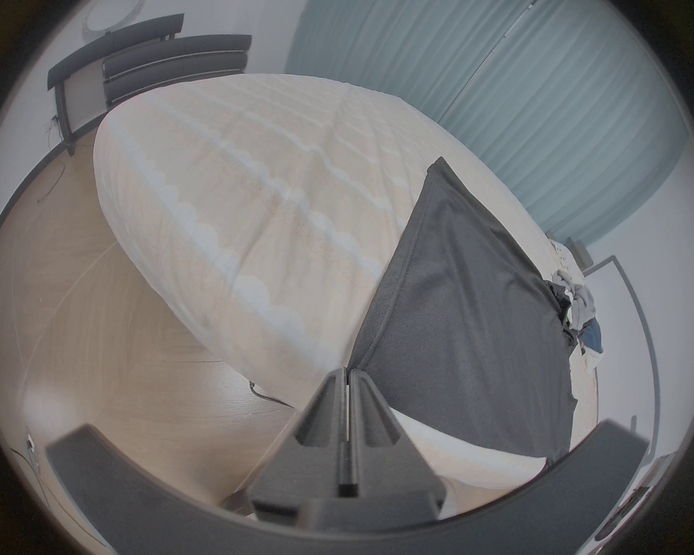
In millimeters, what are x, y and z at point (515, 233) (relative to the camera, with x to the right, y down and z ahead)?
(462, -119, 398)

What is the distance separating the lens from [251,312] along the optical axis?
102mm

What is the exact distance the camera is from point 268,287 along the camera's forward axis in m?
0.108

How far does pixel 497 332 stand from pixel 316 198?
0.794ft

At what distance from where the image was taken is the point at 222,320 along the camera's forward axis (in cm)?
10.2

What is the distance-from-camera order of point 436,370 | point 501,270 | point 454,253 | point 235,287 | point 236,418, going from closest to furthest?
1. point 235,287
2. point 436,370
3. point 454,253
4. point 501,270
5. point 236,418

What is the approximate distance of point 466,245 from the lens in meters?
0.215

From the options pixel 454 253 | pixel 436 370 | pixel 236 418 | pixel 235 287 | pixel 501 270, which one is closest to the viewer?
pixel 235 287

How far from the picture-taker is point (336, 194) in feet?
0.546

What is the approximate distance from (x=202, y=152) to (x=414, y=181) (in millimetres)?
264

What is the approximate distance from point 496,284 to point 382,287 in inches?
7.58

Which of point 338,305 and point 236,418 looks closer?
point 338,305

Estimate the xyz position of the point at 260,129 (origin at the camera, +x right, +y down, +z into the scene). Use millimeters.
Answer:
(-101, -174, 173)

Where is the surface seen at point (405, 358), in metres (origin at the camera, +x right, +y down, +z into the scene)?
(0.041, 0.056, 0.120)

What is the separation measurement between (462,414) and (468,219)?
260 mm

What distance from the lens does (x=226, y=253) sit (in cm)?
10.6

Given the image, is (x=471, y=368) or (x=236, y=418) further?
(x=236, y=418)

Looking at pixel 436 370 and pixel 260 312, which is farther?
pixel 436 370

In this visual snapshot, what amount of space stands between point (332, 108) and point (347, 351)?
0.414m

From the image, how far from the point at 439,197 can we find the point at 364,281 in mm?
195

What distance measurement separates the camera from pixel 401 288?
13.9 cm

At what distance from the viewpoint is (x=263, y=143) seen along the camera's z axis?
163mm

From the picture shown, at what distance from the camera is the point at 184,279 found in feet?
0.330
